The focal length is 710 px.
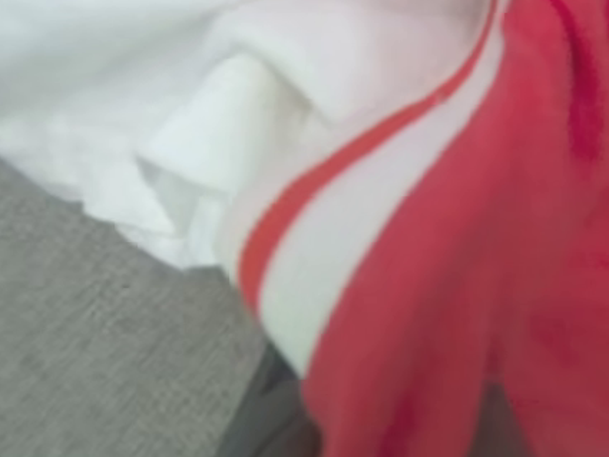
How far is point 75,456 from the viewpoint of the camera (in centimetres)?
16.1

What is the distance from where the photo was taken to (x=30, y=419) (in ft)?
0.547

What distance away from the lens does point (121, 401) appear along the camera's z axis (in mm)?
162

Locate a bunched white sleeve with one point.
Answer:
[139, 66]

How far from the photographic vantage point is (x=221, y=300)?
165 mm

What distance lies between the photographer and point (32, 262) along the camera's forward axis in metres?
0.181

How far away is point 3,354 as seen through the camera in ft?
0.572
